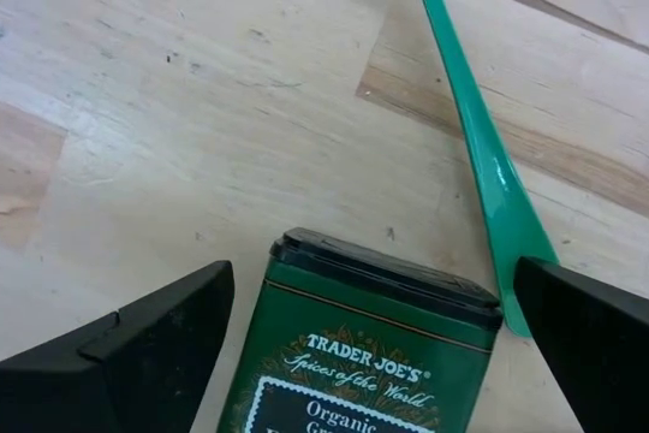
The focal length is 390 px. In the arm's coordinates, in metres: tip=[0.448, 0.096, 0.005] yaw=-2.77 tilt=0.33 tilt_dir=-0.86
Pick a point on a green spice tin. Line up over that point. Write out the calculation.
Green spice tin: pixel (368, 354)
Spot straight below the gripper: (385, 281)
Error right in the picture ≈ -0.003 m
Error up in the picture ≈ -0.012 m
Picture right, in the arm's axes = (cos(yaw), sin(yaw)) = (cos(-2.77), sin(-2.77)) = (-0.932, -0.363)
Picture up, in the arm's axes = (-sin(yaw), cos(yaw)) = (0.363, -0.932)
Move = error right × picture right + error up × picture up = -0.003 × (-0.932, -0.363) + (-0.012) × (0.363, -0.932) = (-0.002, 0.012) m
New position = tip + move = (0.448, 0.096) + (-0.002, 0.012) = (0.446, 0.108) m
Length of the move = √((-0.002)² + 0.012²) = 0.012 m
Lined up before moving (within 0.02 m)? 0.012 < 0.02, so yes
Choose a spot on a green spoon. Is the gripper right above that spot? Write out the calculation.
Green spoon: pixel (492, 181)
Spot straight below the gripper: (385, 281)
Error right in the picture ≈ 0.031 m
Error up in the picture ≈ 0.029 m
Picture right, in the arm's axes = (cos(yaw), sin(yaw)) = (cos(-2.77), sin(-2.77)) = (-0.932, -0.363)
Picture up, in the arm's axes = (-sin(yaw), cos(yaw)) = (0.363, -0.932)
Move = error right × picture right + error up × picture up = 0.031 × (-0.932, -0.363) + 0.029 × (0.363, -0.932) = (-0.018, -0.038) m
New position = tip + move = (0.448, 0.096) + (-0.018, -0.038) = (0.430, 0.058) m
Length of the move = √((-0.018)² + (-0.038)²) = 0.042 m
Lined up (within 0.02 m)? 0.042 ≥ 0.02, so no
